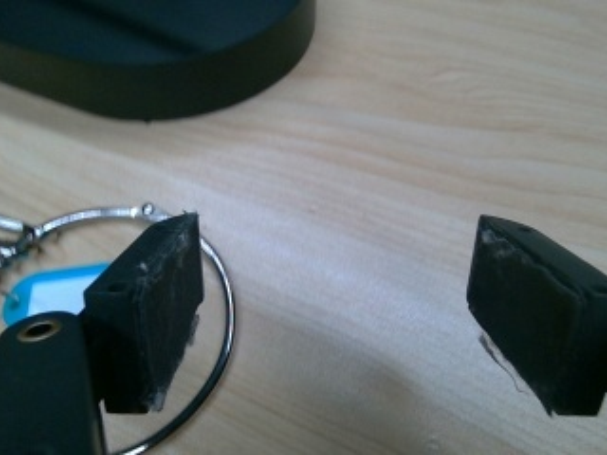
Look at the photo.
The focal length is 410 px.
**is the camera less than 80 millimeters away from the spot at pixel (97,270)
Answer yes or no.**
no

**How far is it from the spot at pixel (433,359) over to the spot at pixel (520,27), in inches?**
Roughly 7.5 inches in a straight line.

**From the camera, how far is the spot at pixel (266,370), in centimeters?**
The depth is 12.9 centimeters.

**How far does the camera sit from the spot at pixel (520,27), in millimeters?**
Depth: 221 millimeters.

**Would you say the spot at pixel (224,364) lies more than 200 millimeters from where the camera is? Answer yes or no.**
no

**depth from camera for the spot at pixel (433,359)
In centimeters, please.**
13.2 centimeters from the camera.

